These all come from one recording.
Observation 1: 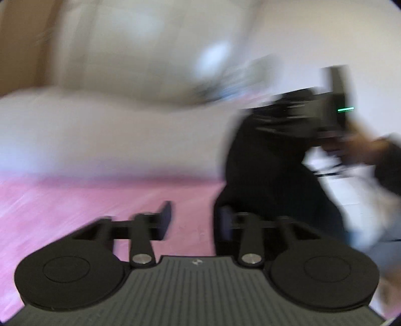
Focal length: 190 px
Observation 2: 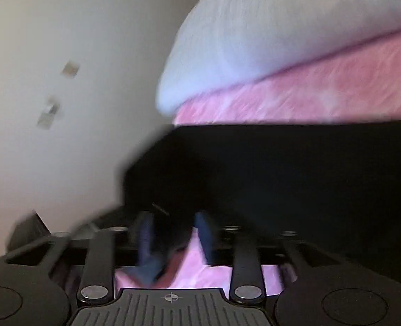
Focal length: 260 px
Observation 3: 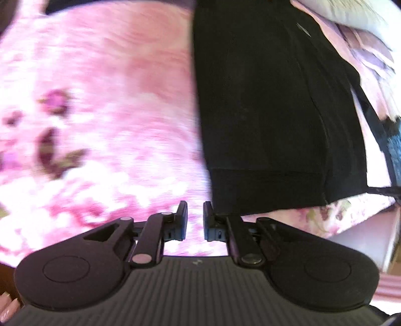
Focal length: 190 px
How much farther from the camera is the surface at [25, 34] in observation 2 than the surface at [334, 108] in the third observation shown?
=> 92 cm
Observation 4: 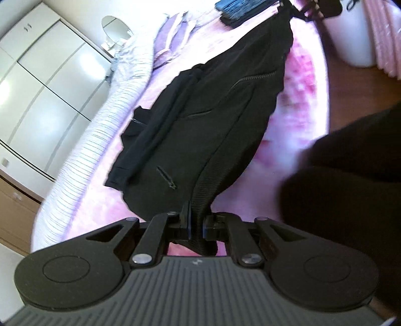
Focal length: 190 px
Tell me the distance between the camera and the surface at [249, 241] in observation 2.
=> 9 cm
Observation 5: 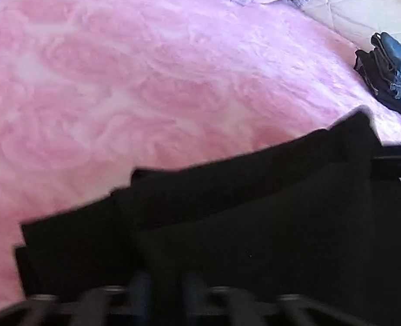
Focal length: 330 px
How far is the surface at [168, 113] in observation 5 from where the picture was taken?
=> 32 cm
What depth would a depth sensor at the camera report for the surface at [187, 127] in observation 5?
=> 31 cm
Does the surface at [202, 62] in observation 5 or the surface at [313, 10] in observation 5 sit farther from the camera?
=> the surface at [313, 10] in observation 5
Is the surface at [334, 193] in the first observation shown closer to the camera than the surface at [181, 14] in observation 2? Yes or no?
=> yes
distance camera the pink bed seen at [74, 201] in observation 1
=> 53 cm
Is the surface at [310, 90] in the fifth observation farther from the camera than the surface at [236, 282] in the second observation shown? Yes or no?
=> yes
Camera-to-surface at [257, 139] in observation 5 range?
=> 34 cm
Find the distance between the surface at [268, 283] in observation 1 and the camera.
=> 5 cm
